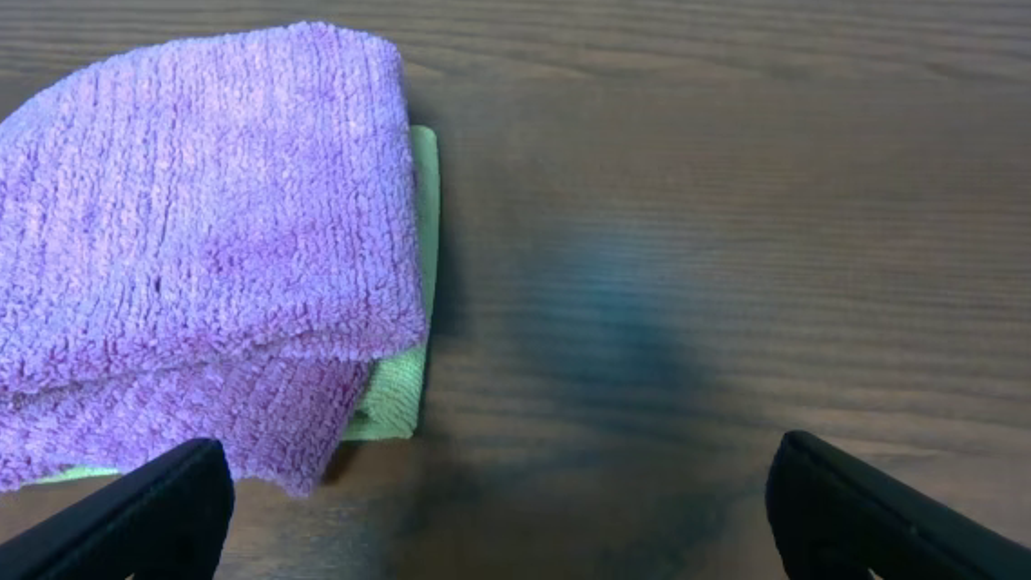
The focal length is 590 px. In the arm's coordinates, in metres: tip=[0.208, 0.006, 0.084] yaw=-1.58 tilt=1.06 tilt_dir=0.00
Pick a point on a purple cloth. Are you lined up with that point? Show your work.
Purple cloth: at (163, 298)
Spot straight below the gripper: (485, 550)
Gap right in the image ~ -0.084 m
Gap up in the image ~ 0.050 m
Image right, in the arm's axes = (cos(yaw), sin(yaw)) = (cos(-1.58), sin(-1.58)) = (-0.009, -1.000)
Image up, in the arm's axes = (-sin(yaw), cos(yaw)) = (1.000, -0.009)
Move = gap right * image right + gap up * image up = -0.084 * (-0.009, -1.000) + 0.050 * (1.000, -0.009) = (0.051, 0.084) m
Target = tip + move = (0.208, 0.006) + (0.051, 0.084) = (0.259, 0.090) m
Length of the move = sqrt(0.051**2 + 0.084**2) = 0.098 m
Lined up (within 0.02 m)? 0.098 >= 0.02, so no
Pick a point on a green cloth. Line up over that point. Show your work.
Green cloth: at (385, 419)
Spot straight below the gripper: (485, 550)
Gap right in the image ~ -0.032 m
Gap up in the image ~ 0.036 m
Image right, in the arm's axes = (cos(yaw), sin(yaw)) = (cos(-1.58), sin(-1.58)) = (-0.009, -1.000)
Image up, in the arm's axes = (-sin(yaw), cos(yaw)) = (1.000, -0.009)
Move = gap right * image right + gap up * image up = -0.032 * (-0.009, -1.000) + 0.036 * (1.000, -0.009) = (0.036, 0.032) m
Target = tip + move = (0.208, 0.006) + (0.036, 0.032) = (0.244, 0.038) m
Length of the move = sqrt(0.036**2 + 0.032**2) = 0.048 m
Lined up before moving (within 0.02 m)? 0.048 >= 0.02, so no
